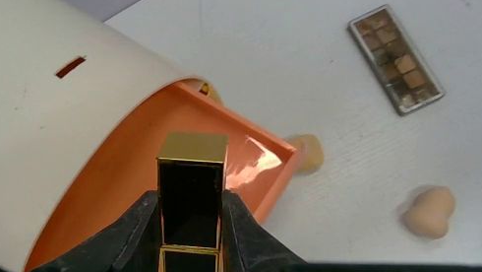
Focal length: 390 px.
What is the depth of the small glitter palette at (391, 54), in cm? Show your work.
Actual size ~ 12.8 cm
Endpoints: (367, 13), (422, 105)
Size in the image = sqrt((422 - 367)**2 + (105 - 13)**2) = 107 px
Depth = focal length * actual size / size in the image = 390 * 12.8 / 107 = 46.7 cm
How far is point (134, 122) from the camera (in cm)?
28.3
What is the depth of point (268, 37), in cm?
48.7
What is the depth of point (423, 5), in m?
0.458
